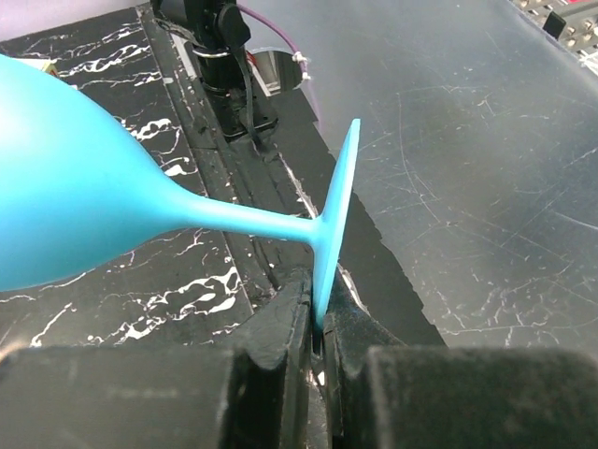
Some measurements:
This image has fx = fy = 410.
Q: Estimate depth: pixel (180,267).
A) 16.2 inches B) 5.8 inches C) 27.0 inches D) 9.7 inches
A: A
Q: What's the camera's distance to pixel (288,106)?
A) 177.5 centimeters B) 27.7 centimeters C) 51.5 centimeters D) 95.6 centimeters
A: C
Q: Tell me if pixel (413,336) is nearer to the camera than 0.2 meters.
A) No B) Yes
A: A
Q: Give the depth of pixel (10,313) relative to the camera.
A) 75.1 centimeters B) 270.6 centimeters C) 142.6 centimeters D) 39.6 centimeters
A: D
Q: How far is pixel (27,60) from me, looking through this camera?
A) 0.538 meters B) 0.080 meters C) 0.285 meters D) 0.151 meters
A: A
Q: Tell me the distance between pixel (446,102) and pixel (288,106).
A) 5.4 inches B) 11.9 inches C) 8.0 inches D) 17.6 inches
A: C
